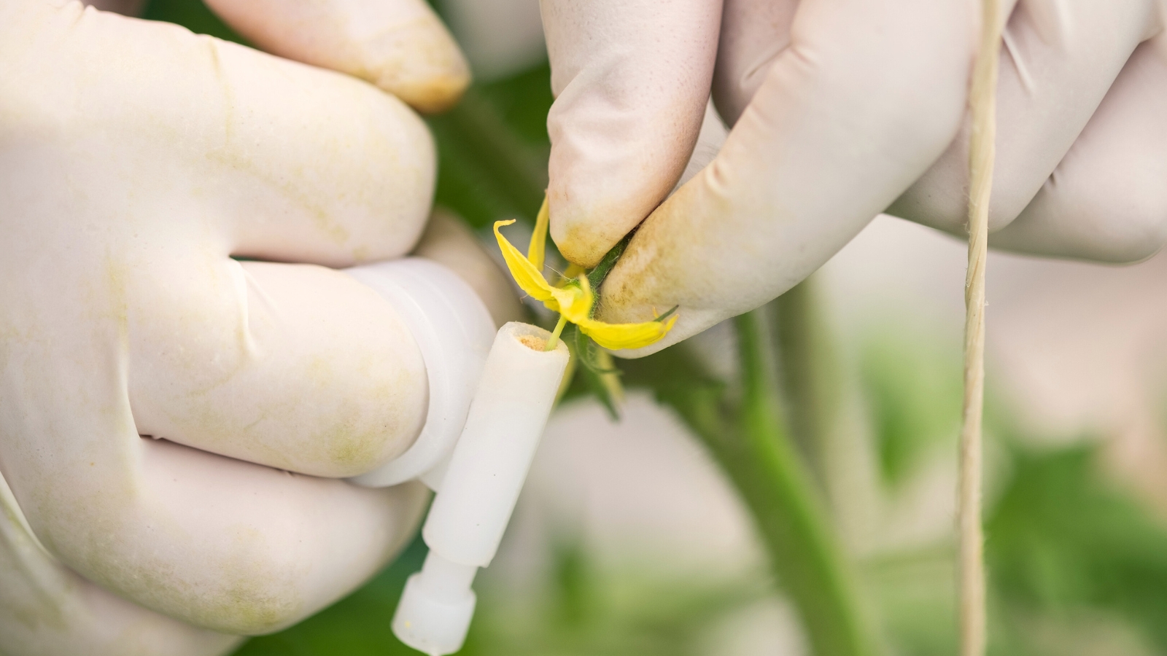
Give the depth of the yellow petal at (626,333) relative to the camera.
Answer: 0.082 m
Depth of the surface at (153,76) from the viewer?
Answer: 0.081 m
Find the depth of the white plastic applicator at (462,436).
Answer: 0.088 m
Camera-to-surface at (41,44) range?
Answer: 0.080 m
